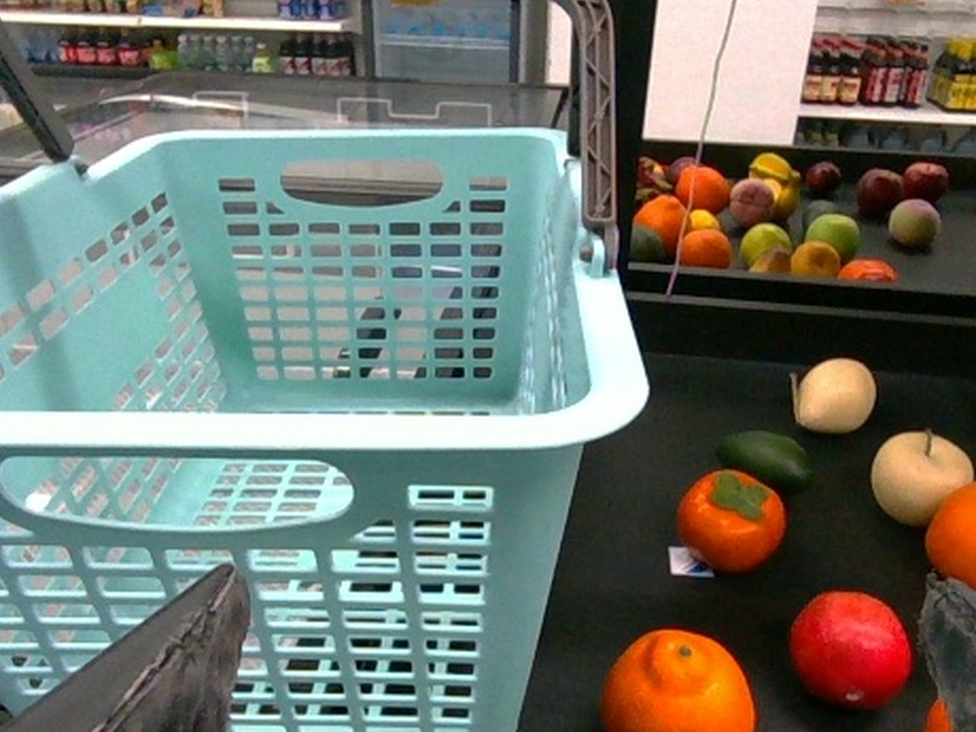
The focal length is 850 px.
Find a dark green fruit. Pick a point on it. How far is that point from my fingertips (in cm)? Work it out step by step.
Where the fingertips would meet: at (582, 601), depth ≈ 10.2 cm
Dark green fruit: at (771, 457), depth ≈ 76.4 cm
Forward = object depth - fingertip depth = 76.4 - 10.2 = 66.2 cm
Right of the fingertips ≈ 22.9 cm
Down from the fingertips ≈ 0.9 cm
Distance = √(forward² + right² + down²) = √(66.2² + 22.9² + 0.9²) = 70.1 cm
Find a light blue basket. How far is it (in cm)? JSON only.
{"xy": [162, 366], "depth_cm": 47.9}
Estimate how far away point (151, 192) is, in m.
0.473
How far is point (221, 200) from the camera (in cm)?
52.3
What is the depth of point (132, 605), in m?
0.278
